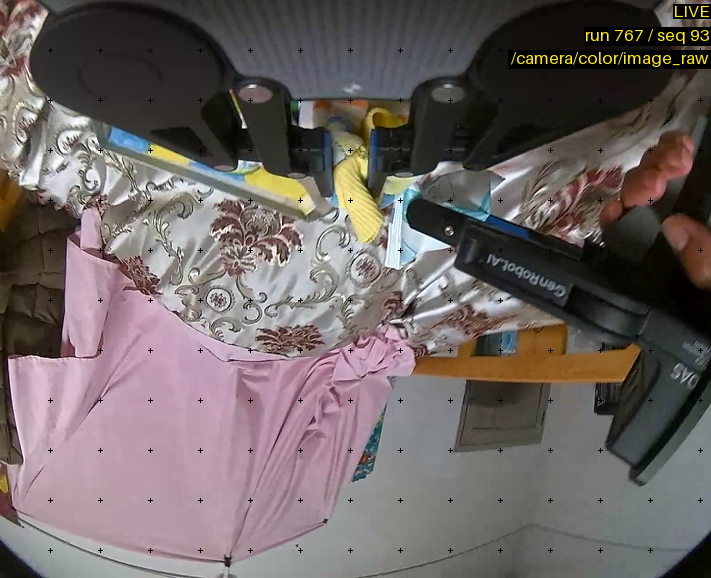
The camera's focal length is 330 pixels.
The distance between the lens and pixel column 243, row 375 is 96.6 centimetres.
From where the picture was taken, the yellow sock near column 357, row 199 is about 13.0 centimetres away.
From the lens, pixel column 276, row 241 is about 57.6 centimetres away.
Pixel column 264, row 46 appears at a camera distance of 4.3 centimetres.
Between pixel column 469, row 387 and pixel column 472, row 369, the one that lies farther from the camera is pixel column 469, row 387.
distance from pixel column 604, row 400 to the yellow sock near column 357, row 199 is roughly 239.5 centimetres
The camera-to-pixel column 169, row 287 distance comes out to 58.4 centimetres.
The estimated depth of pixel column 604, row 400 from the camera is 157.5 centimetres.
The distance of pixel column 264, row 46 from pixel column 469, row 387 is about 178.4 centimetres.
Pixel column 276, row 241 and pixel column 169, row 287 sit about 24.3 centimetres from each other.
